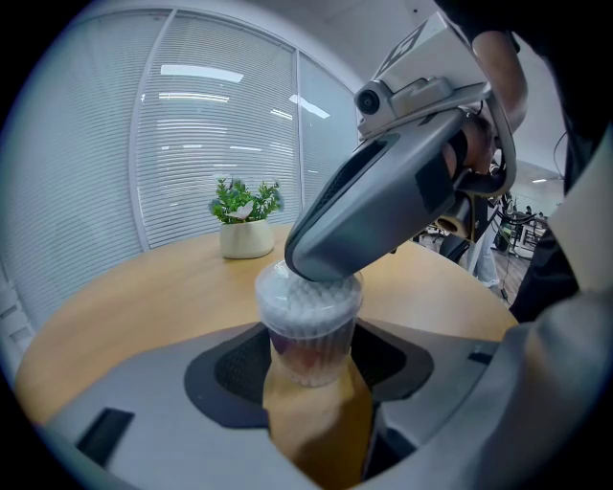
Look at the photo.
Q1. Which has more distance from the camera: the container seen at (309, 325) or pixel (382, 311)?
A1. pixel (382, 311)

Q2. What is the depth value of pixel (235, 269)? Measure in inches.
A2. 10.0

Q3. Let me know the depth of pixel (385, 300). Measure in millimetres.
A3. 156

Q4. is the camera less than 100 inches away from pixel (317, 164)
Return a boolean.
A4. true

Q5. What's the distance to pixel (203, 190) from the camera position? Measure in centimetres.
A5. 65.3

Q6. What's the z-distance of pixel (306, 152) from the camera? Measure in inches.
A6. 42.2

